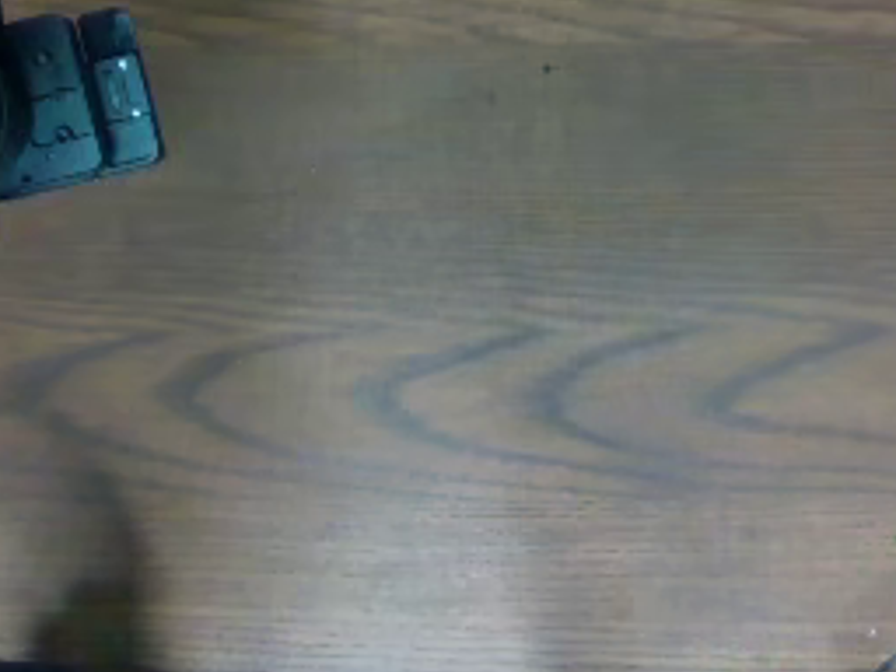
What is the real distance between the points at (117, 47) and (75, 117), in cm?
4.1
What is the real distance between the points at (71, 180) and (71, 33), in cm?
5.8
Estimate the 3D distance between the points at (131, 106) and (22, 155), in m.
0.05
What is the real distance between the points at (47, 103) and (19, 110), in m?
0.02
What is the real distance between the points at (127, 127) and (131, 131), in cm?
0.2
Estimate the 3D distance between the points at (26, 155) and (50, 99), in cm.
2.4
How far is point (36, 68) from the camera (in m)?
0.63
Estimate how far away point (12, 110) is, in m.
0.60
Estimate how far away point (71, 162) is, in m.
0.63
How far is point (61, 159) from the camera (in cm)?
62.9
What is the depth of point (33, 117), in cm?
62.9
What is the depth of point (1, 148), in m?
0.60
